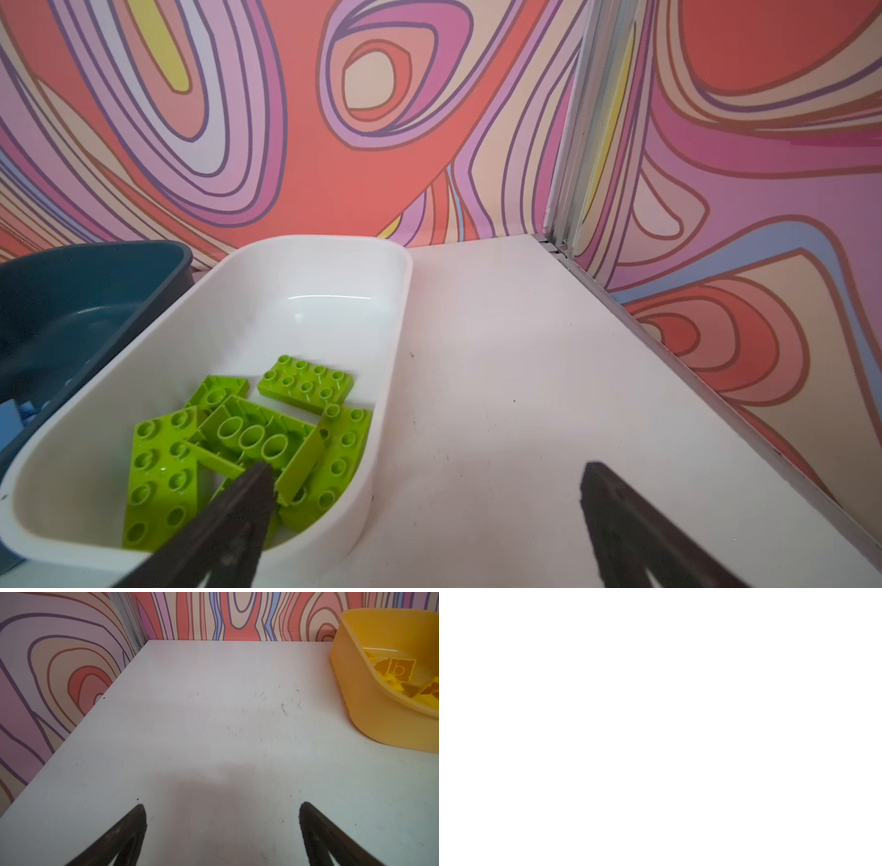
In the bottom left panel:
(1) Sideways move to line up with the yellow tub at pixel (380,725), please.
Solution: right 0.179 m
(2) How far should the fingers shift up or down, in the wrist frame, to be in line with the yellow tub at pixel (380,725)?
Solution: up 0.013 m
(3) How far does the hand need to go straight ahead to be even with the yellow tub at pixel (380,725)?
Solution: ~0.090 m
